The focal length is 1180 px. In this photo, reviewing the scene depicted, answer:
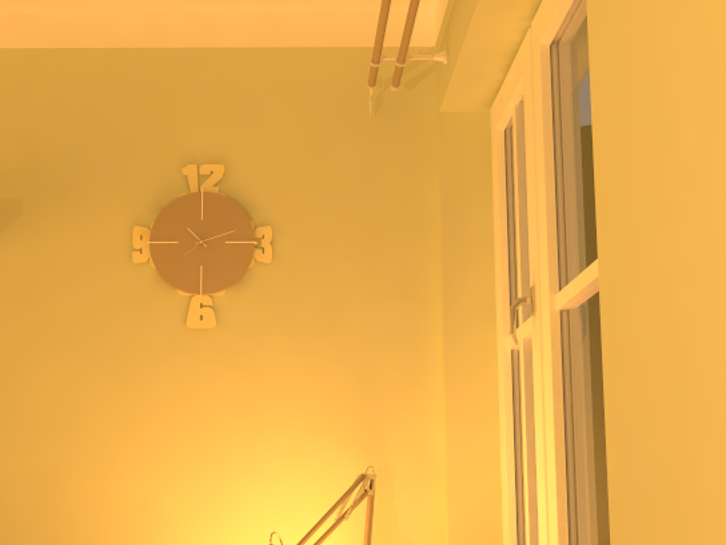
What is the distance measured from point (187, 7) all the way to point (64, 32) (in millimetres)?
335

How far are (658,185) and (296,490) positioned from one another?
6.05ft

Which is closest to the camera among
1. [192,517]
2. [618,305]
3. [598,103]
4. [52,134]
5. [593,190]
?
[618,305]

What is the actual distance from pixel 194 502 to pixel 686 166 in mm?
1996

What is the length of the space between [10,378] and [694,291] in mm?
2177

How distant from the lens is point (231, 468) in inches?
115

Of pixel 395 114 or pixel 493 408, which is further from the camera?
pixel 395 114

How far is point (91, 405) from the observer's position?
293cm

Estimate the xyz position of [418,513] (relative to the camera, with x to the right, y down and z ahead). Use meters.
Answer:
(0.14, 0.60, 2.92)

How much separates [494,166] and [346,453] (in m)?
0.80

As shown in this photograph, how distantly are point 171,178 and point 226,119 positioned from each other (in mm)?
213

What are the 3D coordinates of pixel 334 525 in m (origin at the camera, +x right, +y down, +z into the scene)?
(-0.07, 0.58, 2.67)

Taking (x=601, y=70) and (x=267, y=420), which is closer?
(x=601, y=70)

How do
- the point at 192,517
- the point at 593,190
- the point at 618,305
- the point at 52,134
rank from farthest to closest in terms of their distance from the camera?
the point at 52,134 > the point at 192,517 > the point at 593,190 > the point at 618,305

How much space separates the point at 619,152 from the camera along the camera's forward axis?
139cm

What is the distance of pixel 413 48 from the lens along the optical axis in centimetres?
318

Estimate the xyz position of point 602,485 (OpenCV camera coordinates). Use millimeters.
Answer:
(408, 365, 2047)

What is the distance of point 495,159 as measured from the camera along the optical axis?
2.97 metres

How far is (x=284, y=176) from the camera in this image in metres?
3.08

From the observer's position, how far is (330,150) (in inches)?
122

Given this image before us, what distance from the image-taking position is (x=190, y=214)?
3026 mm

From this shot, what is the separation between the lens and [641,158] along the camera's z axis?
4.29 feet

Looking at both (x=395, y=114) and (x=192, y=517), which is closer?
(x=192, y=517)
